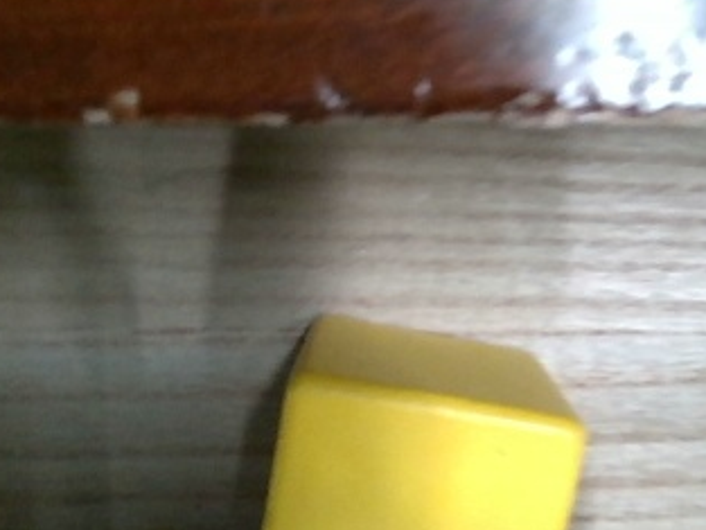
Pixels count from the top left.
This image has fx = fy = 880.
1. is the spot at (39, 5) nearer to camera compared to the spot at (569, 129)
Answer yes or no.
Yes.
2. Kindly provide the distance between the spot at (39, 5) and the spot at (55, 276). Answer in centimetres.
9.9 cm.
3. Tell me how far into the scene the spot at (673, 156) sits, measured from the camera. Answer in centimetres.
18.0 cm.
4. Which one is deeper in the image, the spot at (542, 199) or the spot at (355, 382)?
The spot at (542, 199).
